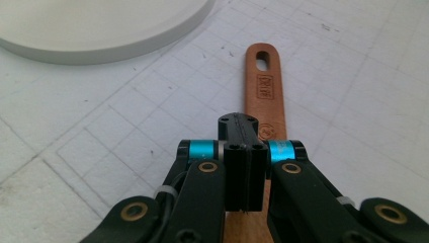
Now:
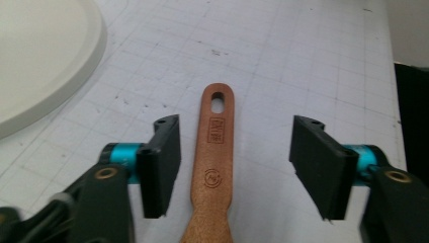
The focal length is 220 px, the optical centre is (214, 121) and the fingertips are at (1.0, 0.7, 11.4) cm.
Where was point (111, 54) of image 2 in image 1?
[220, 8]
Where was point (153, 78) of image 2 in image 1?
[259, 38]
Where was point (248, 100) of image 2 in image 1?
[358, 80]
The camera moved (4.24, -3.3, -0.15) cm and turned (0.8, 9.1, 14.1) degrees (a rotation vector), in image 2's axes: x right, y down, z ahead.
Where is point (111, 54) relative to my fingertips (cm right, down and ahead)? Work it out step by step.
Same point in image 1: (220, 8)
Lens distortion: small
Without the rotation = (220, 8) rotated by (-0.8, -9.1, -14.1) degrees = (158, 16)
Disparity in x = 158 - 111 = 47 px
Pixels from centre = 158 - 214 = -56 px
Depth = (focal length * move right - pixels from centre * move ahead) / disparity = (220 * 4.24 - (-56) * (-0.15)) / 47 = (932.8 - 8.4) / 47 = 924.4 / 47 = 19.7 cm
Right of the camera = (x - centre x) * depth / focal length = (111 - 214) * 19.7 / 220 = -9.2 cm
Down from the camera = (y - centre y) * depth / focal length = (54 - 121) * 19.7 / 220 = -6.0 cm
From the fingertips = (right, down, depth) - fingertips = (-9.2, -6.0, 19.7) - (1.0, 0.7, 11.4) = (-10.2, -6.7, 8.3) cm
Between the fingers? no
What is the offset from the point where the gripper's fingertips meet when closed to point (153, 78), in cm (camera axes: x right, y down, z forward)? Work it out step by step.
Same point in image 1: (259, 38)
Lens distortion: small
Without the rotation = (259, 38) rotated by (-0.8, -9.1, -14.1) degrees = (203, 38)
Disparity in x = 203 - 153 = 50 px
Pixels from centre = 203 - 214 = -11 px
Depth = (focal length * move right - pixels from centre * move ahead) / disparity = (220 * 4.24 - (-11) * (-0.15)) / 50 = (932.8 - 1.65) / 50 = 931.15 / 50 = 18.6 cm
Right of the camera = (x - centre x) * depth / focal length = (153 - 214) * 18.6 / 220 = -5.2 cm
Down from the camera = (y - centre y) * depth / focal length = (78 - 121) * 18.6 / 220 = -3.6 cm
From the fingertips = (right, down, depth) - fingertips = (-5.2, -3.6, 18.6) - (1.0, 0.7, 11.4) = (-6.2, -4.3, 7.2) cm
Between the fingers? no
